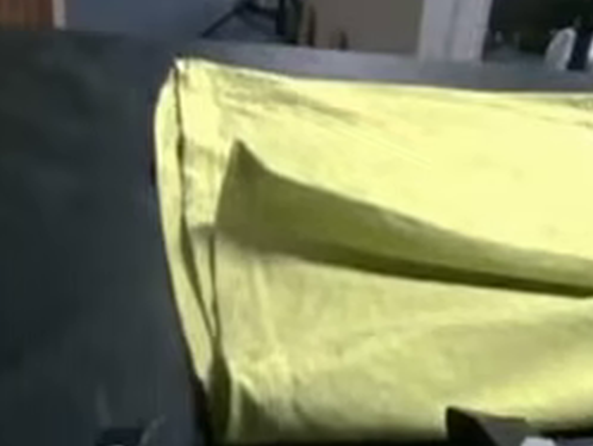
Prompt: As seen in the photo, which lies farther from the camera: the surface at x=336, y=323 or the surface at x=579, y=84?
Response: surface at x=579, y=84

Prompt: As seen in the photo, which lies farther from the camera: the surface at x=451, y=89 or the surface at x=227, y=330?
Response: surface at x=451, y=89

Prompt: How far is the surface at x=120, y=316 from where the picture was taken? Use mm. No need to be exact. Just the number.
Response: 279

Prompt: So how far away from us is the surface at x=244, y=320 in this picture? Use mm. No need to be exact. Just the number.
Response: 278

